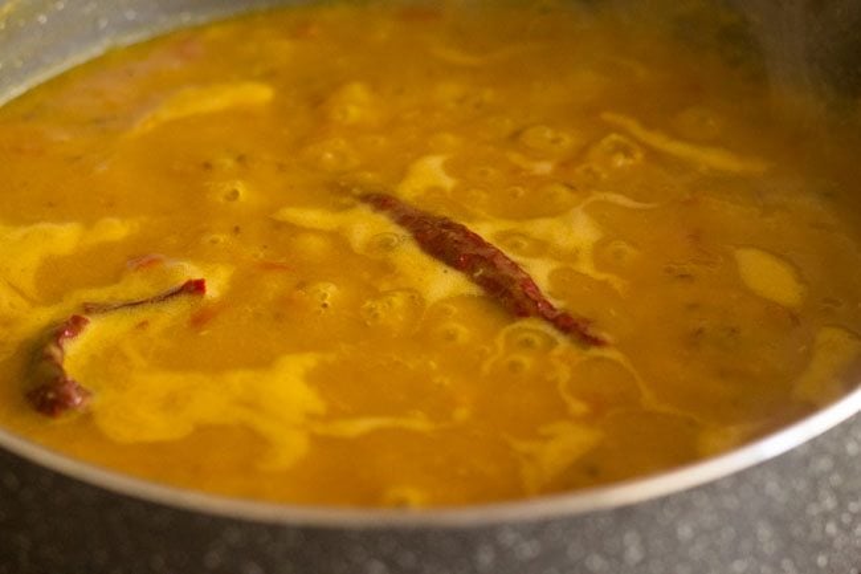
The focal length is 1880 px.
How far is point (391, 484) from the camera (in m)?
0.353
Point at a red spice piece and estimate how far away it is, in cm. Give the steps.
Position in the image: (481, 264)
Edges: (370, 192), (606, 344)
Size in pixels = √((606 − 370)² + (344 − 192)²) = 281 px
Physical size ≈ 6.0 cm
Distance = focal length × physical size ÷ size in pixels = 1880 × 6.0 ÷ 281 = 40.1 cm
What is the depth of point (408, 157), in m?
0.448
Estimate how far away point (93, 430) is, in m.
0.367
